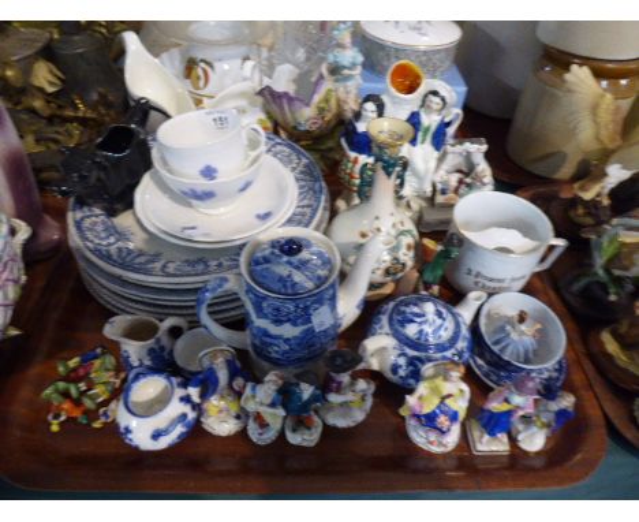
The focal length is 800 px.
**How far is the blue and white pitcher at (291, 297) from where the picture was taken, in cm? Digits only.**
65.4

**Compute the depth of the blue and white transfer plate at (176, 260) in camera coordinates. I need it in cm. Digits only.**
77.4

**From where this photo was taken, how far away is the white teacup at (501, 257), in cm? Digits only.**
77.9

**How much distance separates the camera from the figurine in blue dress at (357, 149), in cm? Digits only.**
86.3

**Tell me which of the surface at (217, 219) and the surface at (542, 96) sits nearer to the lens.**
surface at (217, 219)

**How distant is the figurine in blue dress at (357, 149) from the blue and white transfer plate at (176, 260), in cm? Digits only.**
23.2

